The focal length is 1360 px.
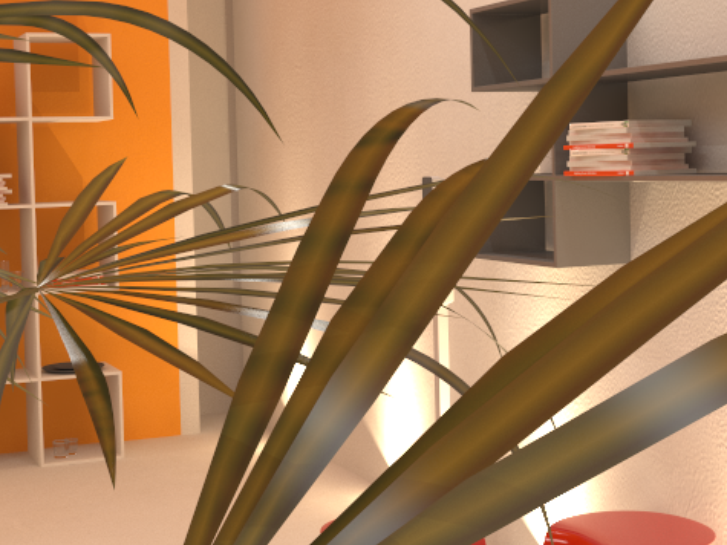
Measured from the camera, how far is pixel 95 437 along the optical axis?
6.77 m

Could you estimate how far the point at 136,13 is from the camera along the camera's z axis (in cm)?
119

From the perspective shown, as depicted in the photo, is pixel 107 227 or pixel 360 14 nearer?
pixel 107 227

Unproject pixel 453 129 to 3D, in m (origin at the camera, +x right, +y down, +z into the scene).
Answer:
(0.33, -0.52, 4.96)

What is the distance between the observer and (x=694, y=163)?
3691 millimetres

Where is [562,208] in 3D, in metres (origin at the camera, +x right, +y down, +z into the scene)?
(0.57, -0.18, 3.88)

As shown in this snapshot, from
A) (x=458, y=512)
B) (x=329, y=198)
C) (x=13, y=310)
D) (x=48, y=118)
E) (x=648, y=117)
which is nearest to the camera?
(x=458, y=512)

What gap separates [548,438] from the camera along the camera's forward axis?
2.11 ft

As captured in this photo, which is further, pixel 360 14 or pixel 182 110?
pixel 182 110

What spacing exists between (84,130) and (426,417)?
2.44 meters

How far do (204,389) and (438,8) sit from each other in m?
3.19

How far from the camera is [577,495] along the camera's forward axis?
14.2 feet

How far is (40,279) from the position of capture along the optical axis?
1449 millimetres

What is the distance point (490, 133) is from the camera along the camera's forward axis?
15.4ft

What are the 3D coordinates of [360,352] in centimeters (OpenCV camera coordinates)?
(0, 4, 72)

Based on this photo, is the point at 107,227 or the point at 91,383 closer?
the point at 91,383

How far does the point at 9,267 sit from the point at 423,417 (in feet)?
7.75

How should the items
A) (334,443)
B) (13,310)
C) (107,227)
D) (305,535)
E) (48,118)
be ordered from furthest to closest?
(48,118) → (305,535) → (13,310) → (107,227) → (334,443)

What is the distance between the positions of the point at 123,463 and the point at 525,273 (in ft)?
8.49

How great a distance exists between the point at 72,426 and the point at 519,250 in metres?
3.15

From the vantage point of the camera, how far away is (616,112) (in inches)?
155

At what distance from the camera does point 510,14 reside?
4.32 m

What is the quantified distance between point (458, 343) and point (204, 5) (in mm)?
3140
